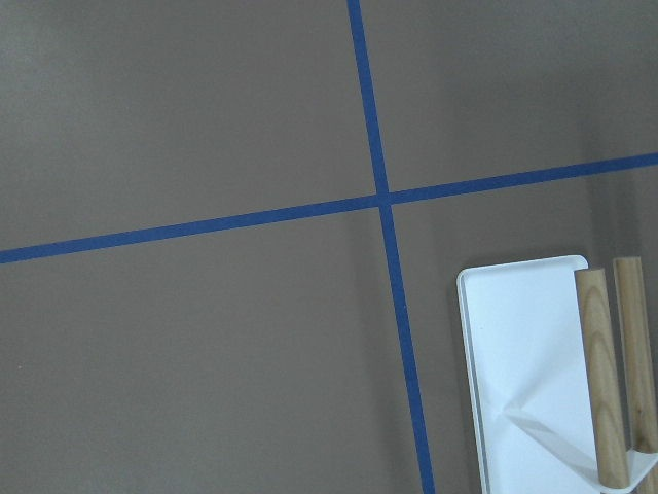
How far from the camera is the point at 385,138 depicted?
15.45 inches

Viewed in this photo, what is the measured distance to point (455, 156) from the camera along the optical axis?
1.291 ft

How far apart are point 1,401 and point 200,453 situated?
0.545 ft

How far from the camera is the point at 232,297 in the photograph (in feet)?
1.275

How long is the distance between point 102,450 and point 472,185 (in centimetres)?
36.9

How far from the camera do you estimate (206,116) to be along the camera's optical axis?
39.0 centimetres

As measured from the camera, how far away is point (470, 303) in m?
0.390

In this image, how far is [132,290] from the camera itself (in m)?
0.387

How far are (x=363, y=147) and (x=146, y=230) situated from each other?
189mm

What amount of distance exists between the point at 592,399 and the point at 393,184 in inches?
8.27

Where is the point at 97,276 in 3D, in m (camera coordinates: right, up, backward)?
(-0.188, -0.021, -0.386)

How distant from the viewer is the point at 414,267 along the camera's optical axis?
1.286ft

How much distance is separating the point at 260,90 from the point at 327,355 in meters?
0.223

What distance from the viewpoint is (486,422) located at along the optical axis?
1.275ft

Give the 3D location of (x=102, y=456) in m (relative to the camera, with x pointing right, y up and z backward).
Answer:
(-0.183, -0.167, -0.384)

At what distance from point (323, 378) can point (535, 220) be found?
217 millimetres

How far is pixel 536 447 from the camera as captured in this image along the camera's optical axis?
389 millimetres

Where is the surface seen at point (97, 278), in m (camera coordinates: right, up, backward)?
(-0.188, -0.023, -0.386)
